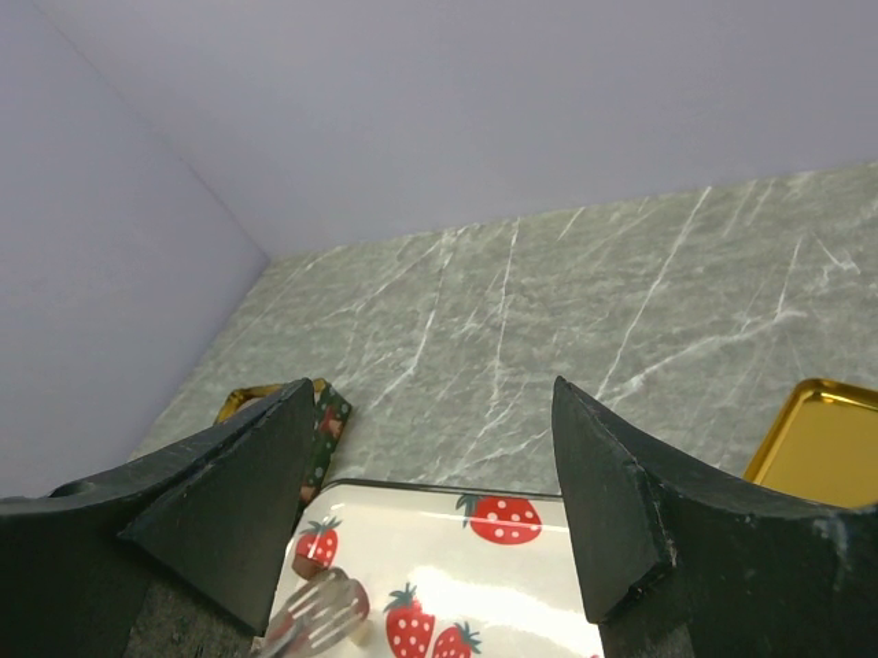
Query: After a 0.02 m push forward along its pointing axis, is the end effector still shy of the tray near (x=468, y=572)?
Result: Yes.
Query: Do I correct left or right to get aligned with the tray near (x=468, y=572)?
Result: right
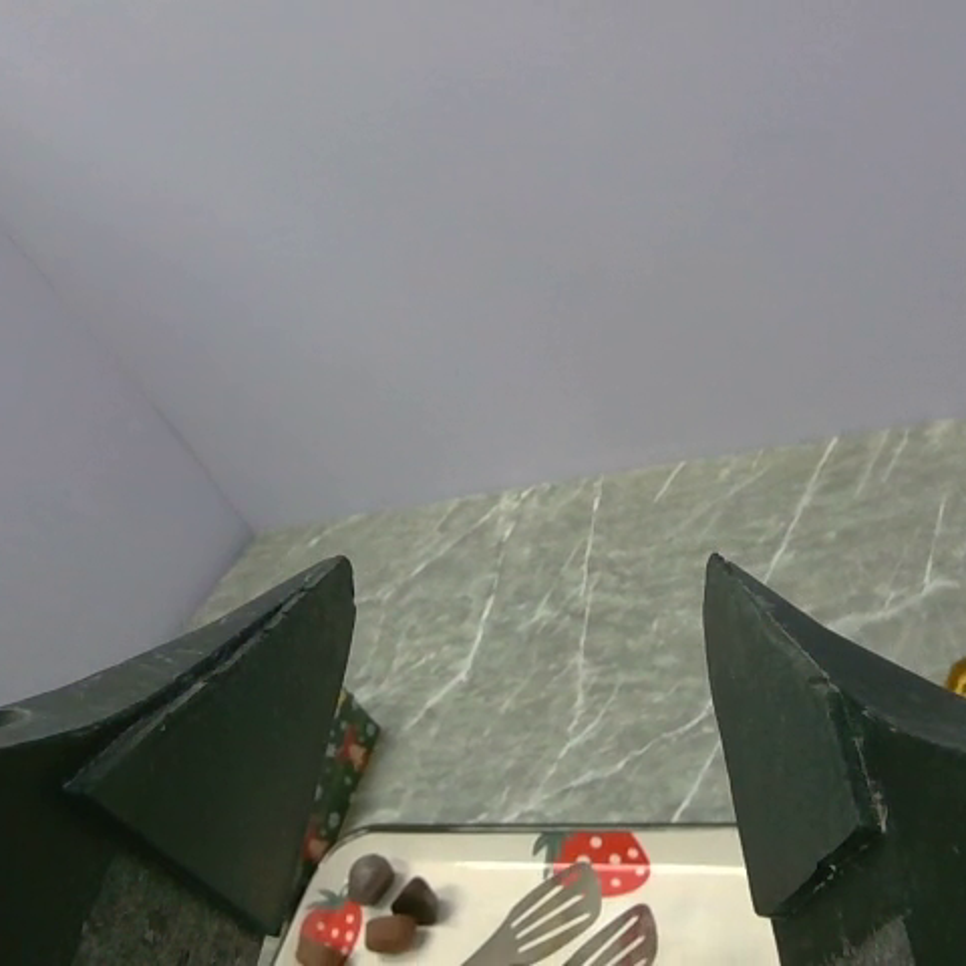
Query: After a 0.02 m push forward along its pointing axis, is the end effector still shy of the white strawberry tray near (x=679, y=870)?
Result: Yes.
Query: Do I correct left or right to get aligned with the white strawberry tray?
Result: right
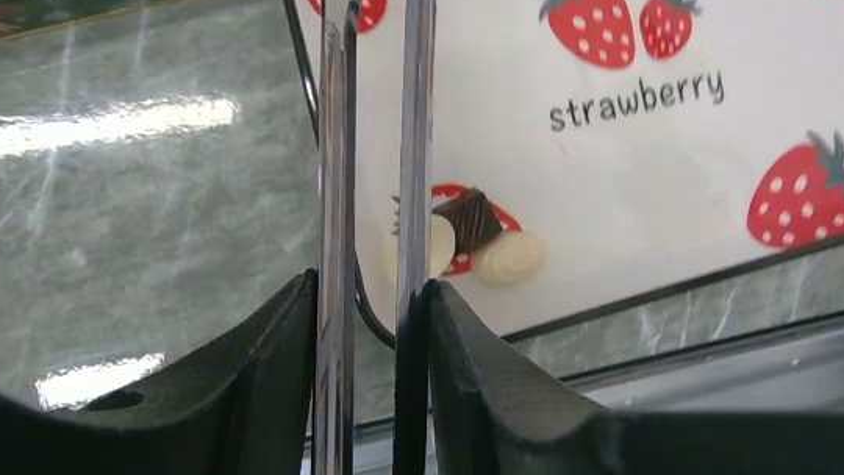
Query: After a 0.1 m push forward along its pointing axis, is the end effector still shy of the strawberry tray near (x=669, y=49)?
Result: Yes.
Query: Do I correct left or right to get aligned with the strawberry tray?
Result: right
